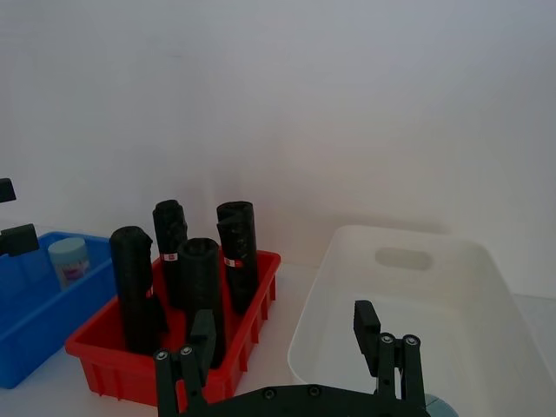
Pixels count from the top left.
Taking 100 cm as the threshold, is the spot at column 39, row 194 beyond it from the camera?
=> no
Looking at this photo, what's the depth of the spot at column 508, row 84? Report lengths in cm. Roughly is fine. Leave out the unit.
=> 43
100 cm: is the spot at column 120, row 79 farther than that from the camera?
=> no
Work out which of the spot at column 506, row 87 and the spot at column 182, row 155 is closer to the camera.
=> spot at column 506, row 87
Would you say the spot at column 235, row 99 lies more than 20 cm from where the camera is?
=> yes
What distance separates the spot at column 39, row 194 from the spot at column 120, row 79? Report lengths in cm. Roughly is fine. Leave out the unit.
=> 35
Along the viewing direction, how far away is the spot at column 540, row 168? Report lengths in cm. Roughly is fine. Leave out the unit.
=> 46
